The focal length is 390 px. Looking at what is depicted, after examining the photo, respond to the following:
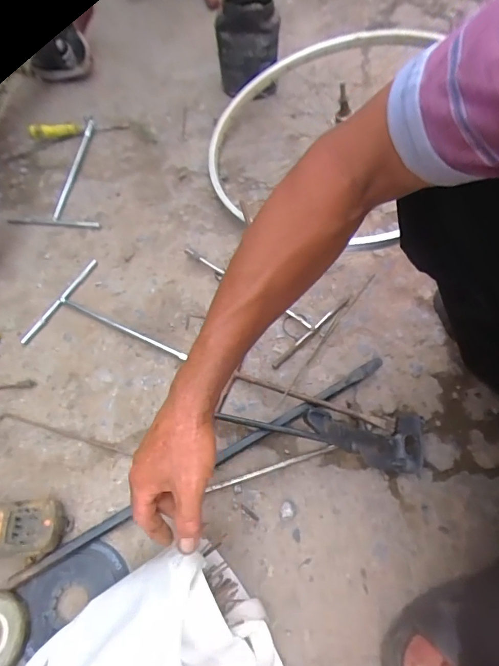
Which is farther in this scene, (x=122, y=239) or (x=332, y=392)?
(x=122, y=239)

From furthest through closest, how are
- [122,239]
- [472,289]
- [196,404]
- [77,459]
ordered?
[122,239]
[77,459]
[472,289]
[196,404]

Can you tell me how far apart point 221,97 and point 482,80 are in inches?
36.06

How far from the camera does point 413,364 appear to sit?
24.34 inches

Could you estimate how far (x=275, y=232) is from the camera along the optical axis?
315 mm

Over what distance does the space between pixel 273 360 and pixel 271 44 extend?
2.310 feet

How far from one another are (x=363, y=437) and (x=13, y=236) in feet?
2.33

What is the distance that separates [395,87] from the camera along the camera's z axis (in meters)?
0.26

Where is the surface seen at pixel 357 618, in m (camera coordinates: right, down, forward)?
(0.124, 0.330, 0.456)

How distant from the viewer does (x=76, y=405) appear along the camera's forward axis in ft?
1.91

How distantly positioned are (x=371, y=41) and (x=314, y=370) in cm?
75.2

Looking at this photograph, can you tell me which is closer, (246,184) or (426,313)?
(426,313)

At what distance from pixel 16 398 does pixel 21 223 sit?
37.1 centimetres

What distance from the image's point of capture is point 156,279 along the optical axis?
0.70 m

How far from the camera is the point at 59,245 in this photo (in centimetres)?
73.1

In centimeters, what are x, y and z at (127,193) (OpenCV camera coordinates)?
(-24.9, -28.3, 80.2)

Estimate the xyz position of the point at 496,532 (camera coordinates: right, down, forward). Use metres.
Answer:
(0.311, 0.251, 0.497)

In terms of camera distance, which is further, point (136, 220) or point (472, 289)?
point (136, 220)

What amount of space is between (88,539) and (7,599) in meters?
0.10

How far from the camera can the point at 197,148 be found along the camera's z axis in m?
0.88

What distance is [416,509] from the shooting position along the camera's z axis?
0.51 meters

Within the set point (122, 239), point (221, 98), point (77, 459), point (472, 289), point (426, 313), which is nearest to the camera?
point (472, 289)

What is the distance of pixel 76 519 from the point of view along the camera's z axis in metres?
0.51
